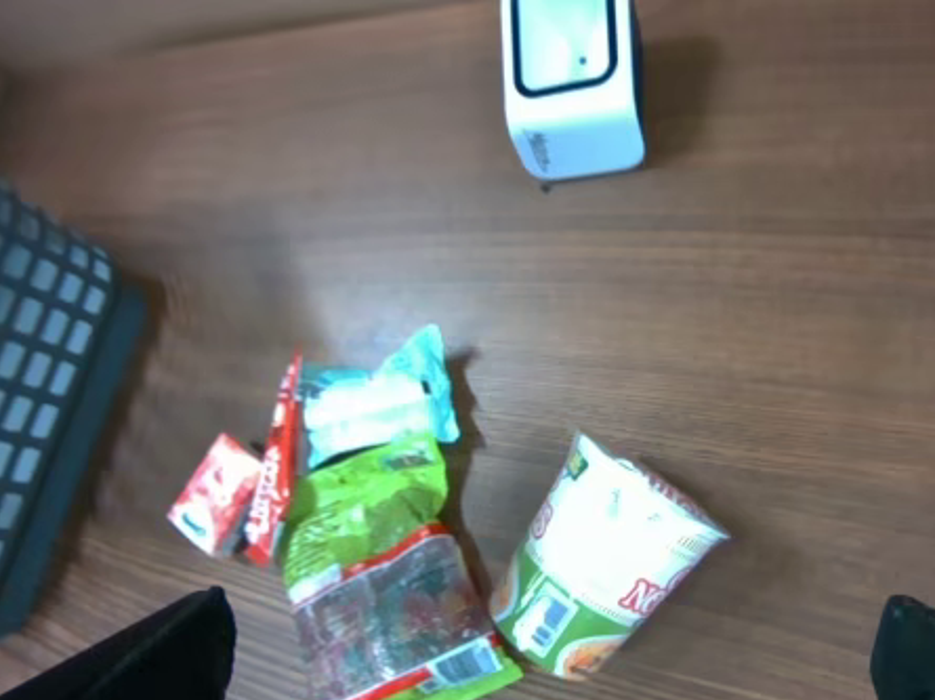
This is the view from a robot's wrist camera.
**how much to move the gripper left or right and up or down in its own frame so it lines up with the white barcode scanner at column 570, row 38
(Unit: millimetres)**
right 8 millimetres, up 87 millimetres

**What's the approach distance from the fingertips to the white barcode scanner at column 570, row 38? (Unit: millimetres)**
422 millimetres

